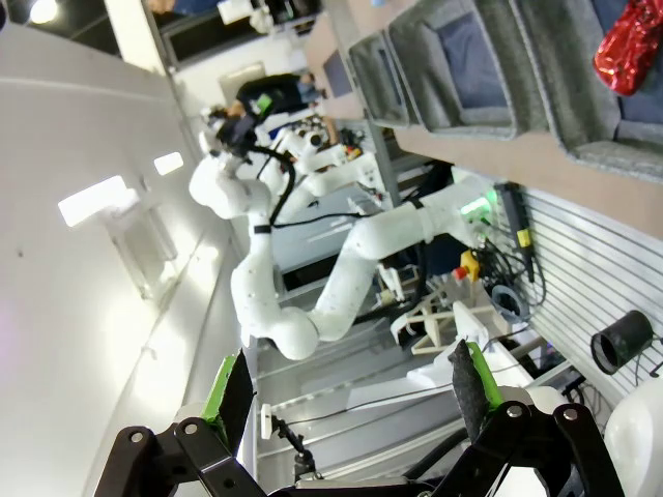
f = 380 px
In terms of distance to the camera, which is greater: the point at 198,332 or the point at 71,227?
A: the point at 71,227
B: the point at 198,332

B

How far is the point at 128,224 from me, looking through this camera?
A: 2.79 meters
B: 4.01 meters
C: 1.95 meters

A

When you look at this picture and think about how far things are from the camera, which would you say is nearer, the point at 40,208 or the point at 189,157?
A: the point at 189,157
B: the point at 40,208

B

Find the distance between the point at 262,467 and the camera.
A: 1.62 meters
B: 2.94 meters

B

Tell me the distance from the viewpoint to the point at 323,63.
A: 0.36 meters
B: 0.66 meters
C: 1.19 meters
D: 2.16 meters

D

If you measured straight from the point at 262,467 to the point at 128,224 with a ruler, what would you get?
A: 2.36 meters
B: 3.79 meters

A

